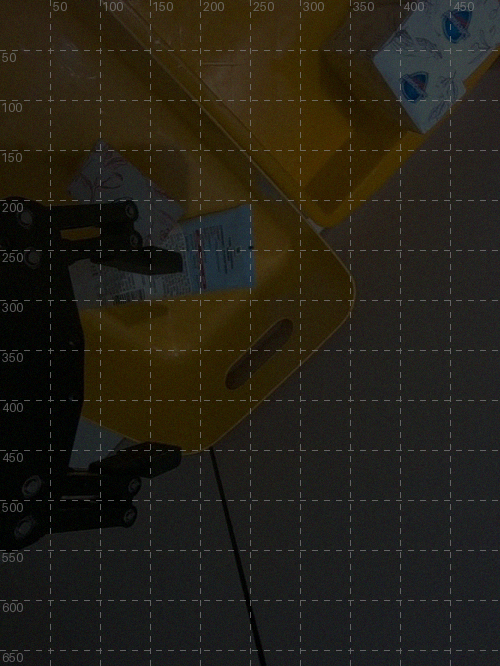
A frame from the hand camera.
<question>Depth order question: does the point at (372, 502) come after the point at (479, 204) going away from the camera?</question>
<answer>Nope</answer>
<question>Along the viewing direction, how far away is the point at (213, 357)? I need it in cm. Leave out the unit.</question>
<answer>39.7</answer>
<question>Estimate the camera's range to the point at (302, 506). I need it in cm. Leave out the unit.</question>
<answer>24.8</answer>
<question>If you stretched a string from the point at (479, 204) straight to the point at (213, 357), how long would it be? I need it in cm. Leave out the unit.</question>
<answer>25.2</answer>
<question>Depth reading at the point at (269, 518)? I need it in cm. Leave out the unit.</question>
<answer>26.1</answer>
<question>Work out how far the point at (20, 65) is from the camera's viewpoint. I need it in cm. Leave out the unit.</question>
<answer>27.1</answer>
